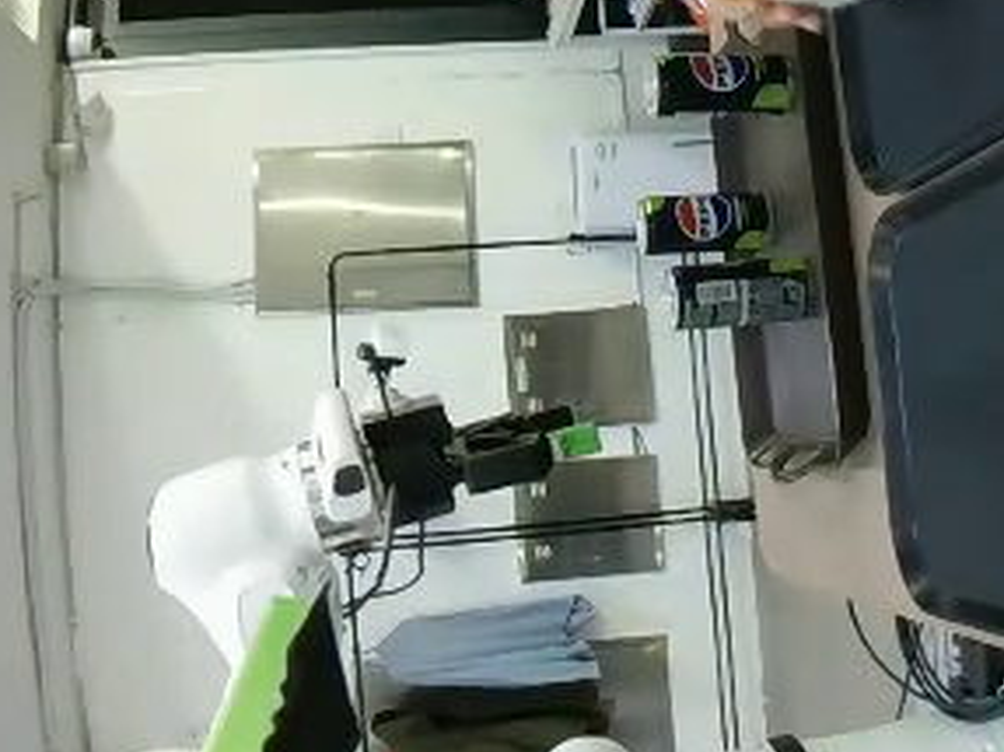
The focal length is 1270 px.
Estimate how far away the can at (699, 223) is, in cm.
110.8
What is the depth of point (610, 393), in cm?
362.7
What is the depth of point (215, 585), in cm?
85.7
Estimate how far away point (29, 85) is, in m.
3.375
